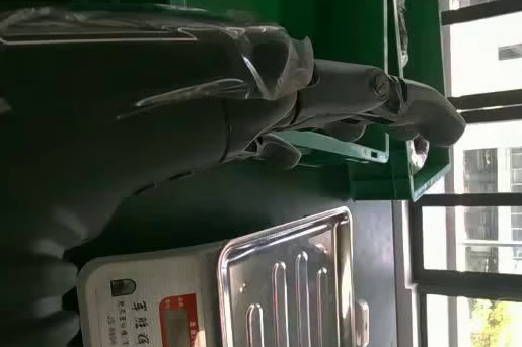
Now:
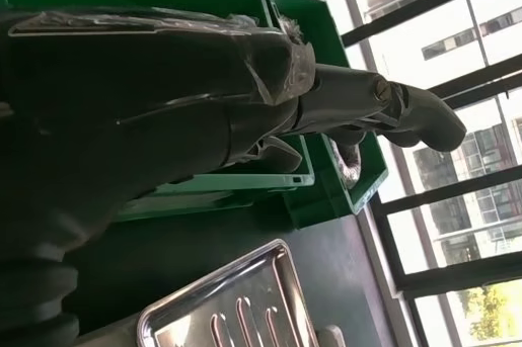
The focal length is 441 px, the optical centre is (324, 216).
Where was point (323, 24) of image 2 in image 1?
[428, 1]
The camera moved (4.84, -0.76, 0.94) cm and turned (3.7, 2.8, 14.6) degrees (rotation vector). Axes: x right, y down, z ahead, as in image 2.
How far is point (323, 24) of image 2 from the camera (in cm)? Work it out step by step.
Same point in image 1: (428, 1)
Lens distortion: small
With the camera's turn undone = (428, 1) rotated by (-3.7, -2.8, -14.6) degrees = (351, 21)
Parallax in x = 351 - 323 = 28 px
Pixels from centre = 351 - 324 = 27 px
Depth = (focal length · move right - pixels from centre · move ahead) / parallax = (441 · 4.84 - 27 · 0.94) / 28 = (2134.44 - 25.38) / 28 = 2109.06 / 28 = 75.3 cm
